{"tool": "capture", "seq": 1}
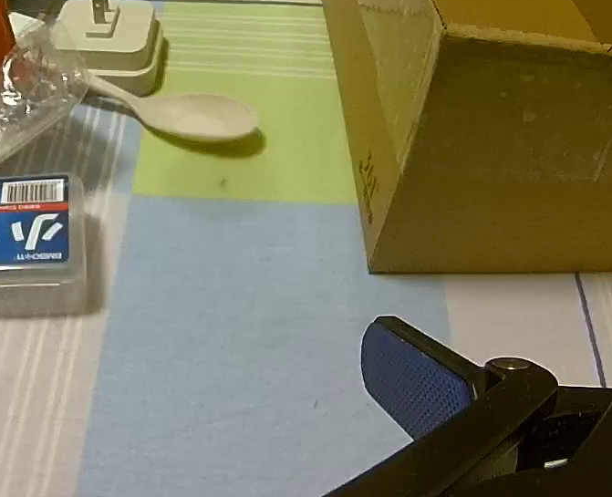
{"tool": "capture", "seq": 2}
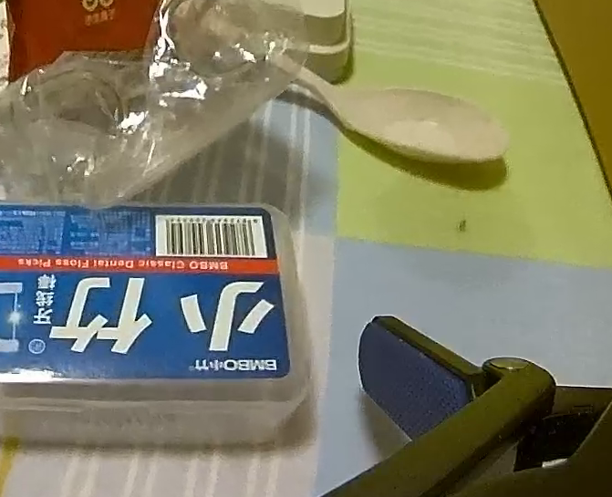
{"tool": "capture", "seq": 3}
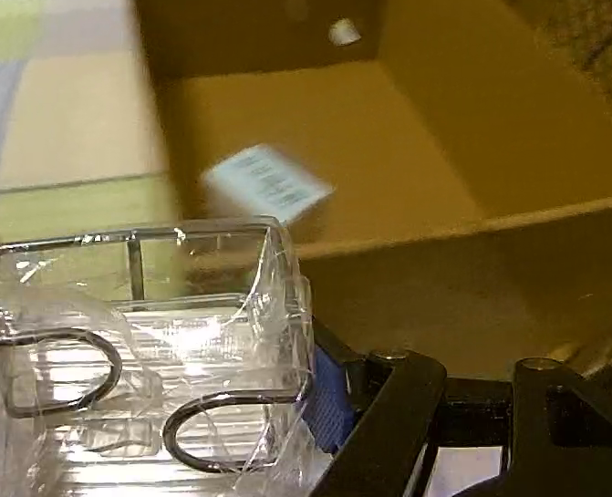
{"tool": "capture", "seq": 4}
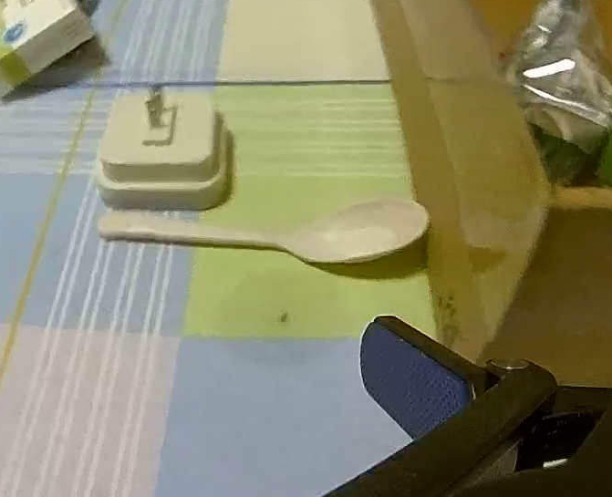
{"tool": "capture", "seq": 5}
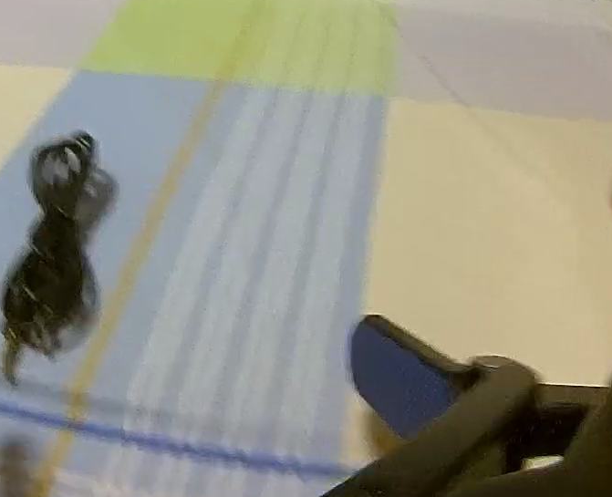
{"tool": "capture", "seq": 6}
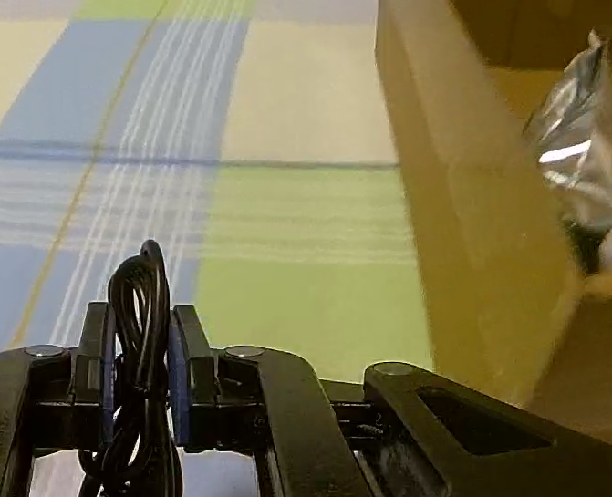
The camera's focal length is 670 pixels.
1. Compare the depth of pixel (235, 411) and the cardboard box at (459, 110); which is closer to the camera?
Pixel (235, 411)
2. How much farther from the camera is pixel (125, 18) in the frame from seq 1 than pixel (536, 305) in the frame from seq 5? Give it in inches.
5.5in
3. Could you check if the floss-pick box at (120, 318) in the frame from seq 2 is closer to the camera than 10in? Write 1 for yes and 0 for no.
1
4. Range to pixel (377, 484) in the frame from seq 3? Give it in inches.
2.7in
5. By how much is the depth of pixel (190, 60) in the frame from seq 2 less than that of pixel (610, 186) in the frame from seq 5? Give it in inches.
3.4in
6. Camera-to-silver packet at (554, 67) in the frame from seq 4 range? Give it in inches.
12.7in
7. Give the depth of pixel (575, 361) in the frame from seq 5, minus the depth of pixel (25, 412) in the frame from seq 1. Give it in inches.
-1.5in
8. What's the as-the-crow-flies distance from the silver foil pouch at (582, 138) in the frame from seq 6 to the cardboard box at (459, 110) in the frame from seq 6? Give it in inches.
4.1in
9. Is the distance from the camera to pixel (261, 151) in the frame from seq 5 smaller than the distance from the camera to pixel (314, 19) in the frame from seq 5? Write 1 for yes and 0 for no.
1
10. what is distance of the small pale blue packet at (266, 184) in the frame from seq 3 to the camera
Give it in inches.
9.6in
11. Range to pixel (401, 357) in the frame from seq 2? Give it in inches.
5.0in
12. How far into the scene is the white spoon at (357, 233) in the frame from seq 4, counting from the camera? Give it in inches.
12.3in
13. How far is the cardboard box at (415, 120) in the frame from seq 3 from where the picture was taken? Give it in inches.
20.2in
